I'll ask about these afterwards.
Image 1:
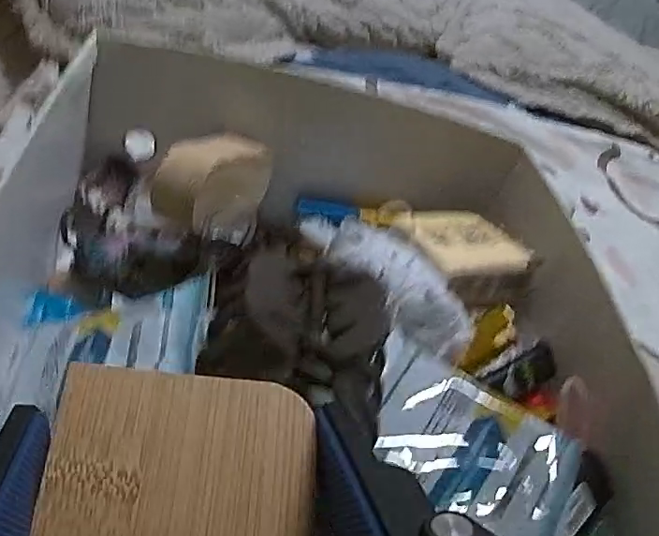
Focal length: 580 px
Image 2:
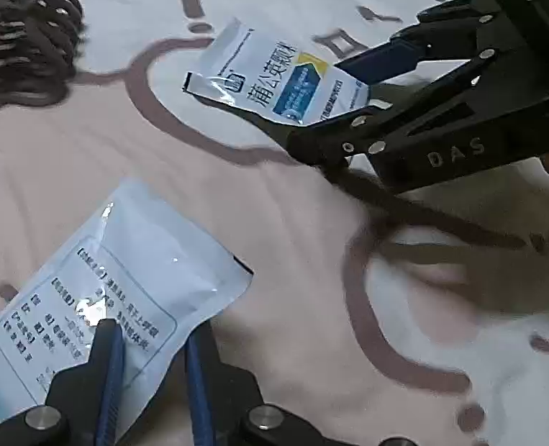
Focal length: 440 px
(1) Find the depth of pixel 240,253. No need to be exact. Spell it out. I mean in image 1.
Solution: twenty-six centimetres
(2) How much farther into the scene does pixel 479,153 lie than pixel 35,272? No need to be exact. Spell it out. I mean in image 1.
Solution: eleven centimetres
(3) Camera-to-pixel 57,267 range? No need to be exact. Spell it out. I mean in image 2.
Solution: thirteen centimetres
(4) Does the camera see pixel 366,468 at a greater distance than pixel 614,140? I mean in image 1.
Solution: no
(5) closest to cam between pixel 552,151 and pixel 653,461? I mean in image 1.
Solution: pixel 653,461
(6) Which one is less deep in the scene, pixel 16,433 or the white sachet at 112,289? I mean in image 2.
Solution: pixel 16,433
